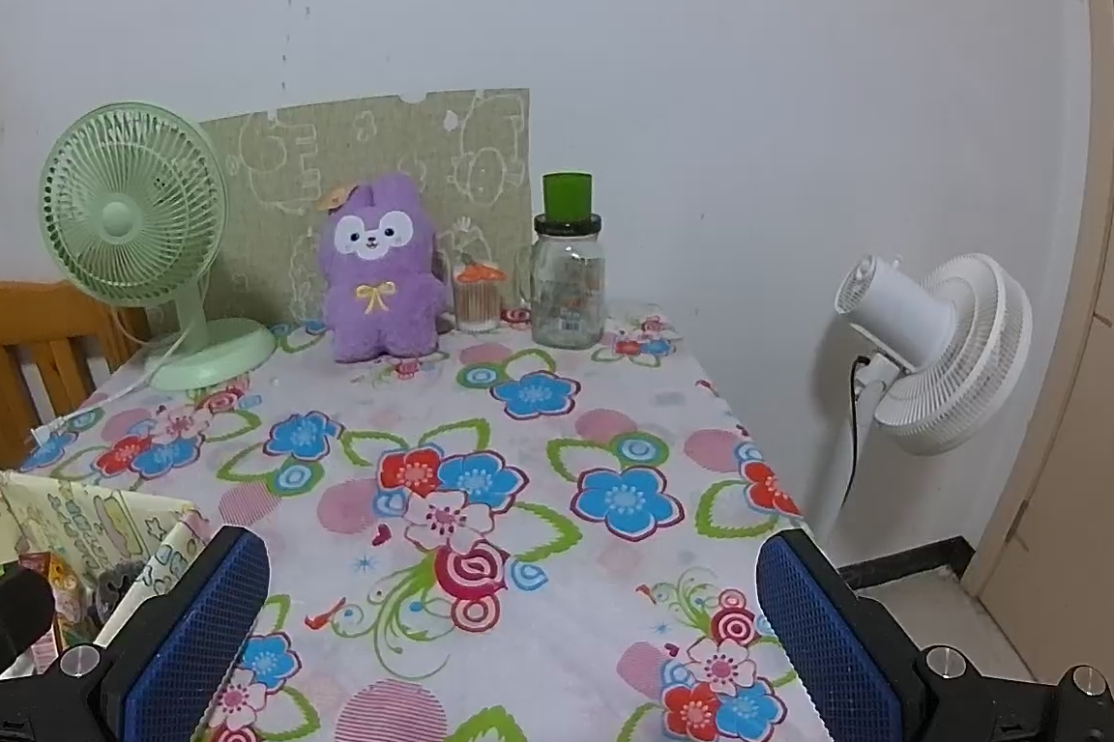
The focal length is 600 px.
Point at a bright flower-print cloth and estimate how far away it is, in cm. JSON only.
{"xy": [513, 711], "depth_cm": 26.5}
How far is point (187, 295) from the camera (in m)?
0.616
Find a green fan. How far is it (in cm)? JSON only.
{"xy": [131, 197], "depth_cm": 46.6}
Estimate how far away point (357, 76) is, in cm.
64.4
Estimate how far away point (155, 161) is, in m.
0.469
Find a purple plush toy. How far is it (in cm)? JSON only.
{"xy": [383, 301], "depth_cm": 62.6}
